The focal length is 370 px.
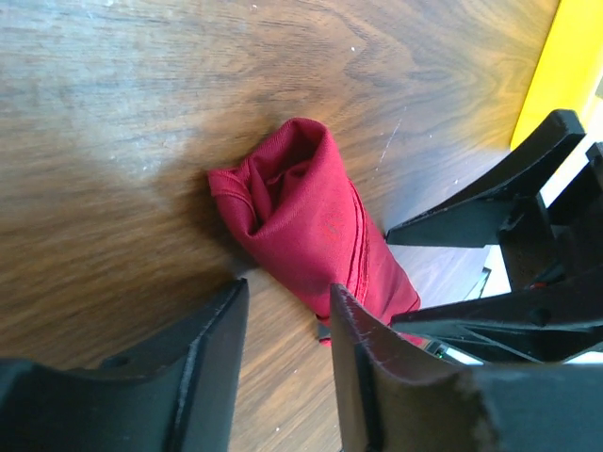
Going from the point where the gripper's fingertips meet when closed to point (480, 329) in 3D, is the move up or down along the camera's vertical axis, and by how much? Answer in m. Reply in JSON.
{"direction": "down", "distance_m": 0.029}

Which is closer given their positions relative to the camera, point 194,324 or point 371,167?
point 194,324

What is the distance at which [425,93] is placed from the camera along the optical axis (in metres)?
0.22

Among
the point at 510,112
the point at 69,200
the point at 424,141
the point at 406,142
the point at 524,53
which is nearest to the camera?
the point at 69,200

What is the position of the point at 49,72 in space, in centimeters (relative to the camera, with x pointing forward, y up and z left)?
(7.6, 3.3, 5.4)

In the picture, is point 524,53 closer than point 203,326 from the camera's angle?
No

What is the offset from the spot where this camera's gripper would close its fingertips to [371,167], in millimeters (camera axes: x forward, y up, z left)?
(53, 58, -43)

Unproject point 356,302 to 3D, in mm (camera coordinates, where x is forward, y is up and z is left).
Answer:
(115, -23, -15)

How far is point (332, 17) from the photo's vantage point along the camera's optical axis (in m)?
0.13

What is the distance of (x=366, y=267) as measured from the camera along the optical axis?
0.19 metres

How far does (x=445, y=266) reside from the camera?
1.457ft

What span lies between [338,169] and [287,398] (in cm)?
16.9

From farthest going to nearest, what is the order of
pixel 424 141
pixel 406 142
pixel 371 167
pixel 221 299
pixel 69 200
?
pixel 424 141
pixel 406 142
pixel 371 167
pixel 221 299
pixel 69 200

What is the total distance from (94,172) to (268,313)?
0.11 meters

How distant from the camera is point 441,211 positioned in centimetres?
22.7

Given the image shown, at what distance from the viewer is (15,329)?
0.09 meters

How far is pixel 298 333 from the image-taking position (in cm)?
20.9

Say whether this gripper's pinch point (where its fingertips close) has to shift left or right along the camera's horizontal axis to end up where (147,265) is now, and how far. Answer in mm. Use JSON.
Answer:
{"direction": "left", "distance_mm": 41}

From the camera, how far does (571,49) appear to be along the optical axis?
386 millimetres

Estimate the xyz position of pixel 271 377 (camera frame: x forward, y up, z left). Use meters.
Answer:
(0.204, -0.083, 0.020)

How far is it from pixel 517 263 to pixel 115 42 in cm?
23.5

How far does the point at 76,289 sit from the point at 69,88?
0.05 metres

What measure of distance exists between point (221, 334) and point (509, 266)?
207mm

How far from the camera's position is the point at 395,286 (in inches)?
9.31

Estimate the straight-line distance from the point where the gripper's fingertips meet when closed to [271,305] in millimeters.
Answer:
32

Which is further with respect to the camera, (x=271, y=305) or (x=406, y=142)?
(x=406, y=142)

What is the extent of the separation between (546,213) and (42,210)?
0.767 feet
